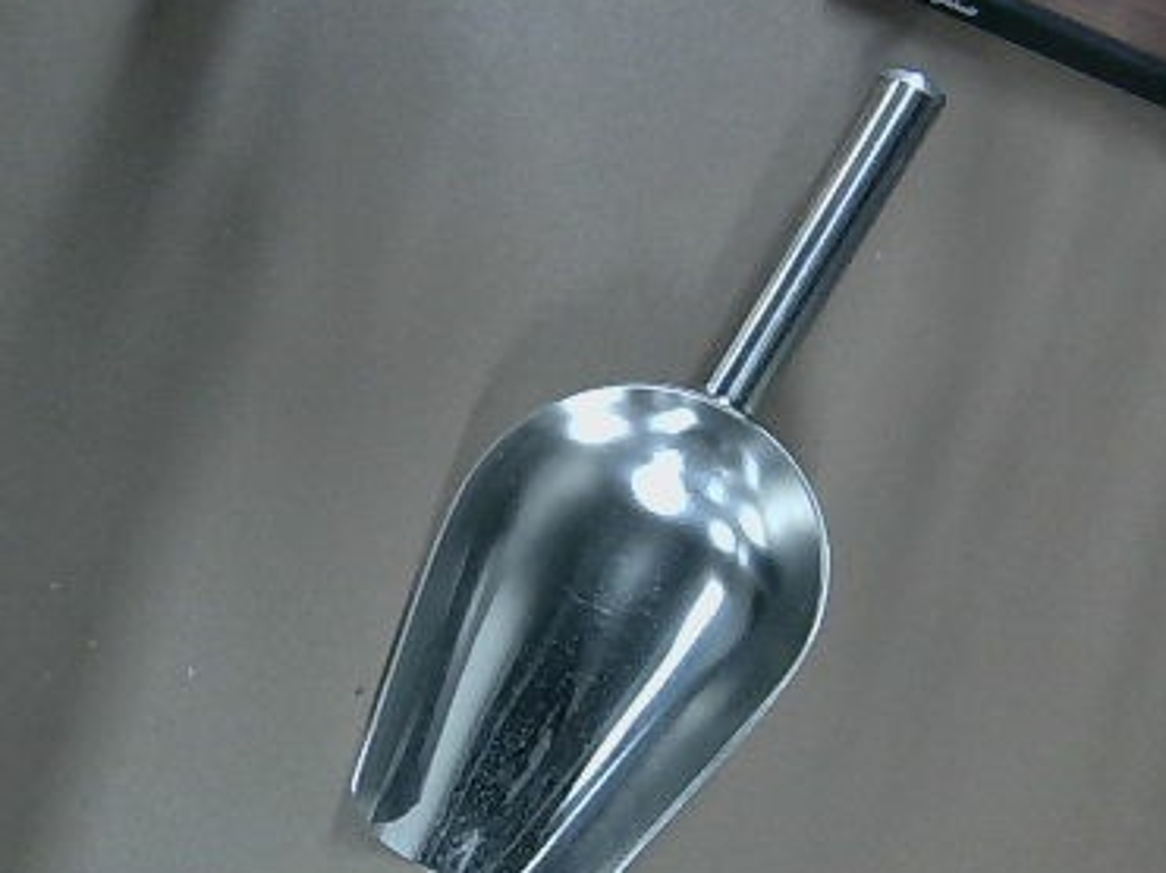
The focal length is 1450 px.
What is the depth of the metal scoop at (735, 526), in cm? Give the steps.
Physical size ≈ 8.1 cm
Endpoints: (574, 395), (823, 597)
Apparent size = √((823 − 574)² + (597 − 395)²) = 321 px
Distance = focal length × physical size / apparent size = 1450 × 8.1 / 321 = 36.6 cm
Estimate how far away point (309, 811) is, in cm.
39.4
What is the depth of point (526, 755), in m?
0.38
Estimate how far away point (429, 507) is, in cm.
40.0
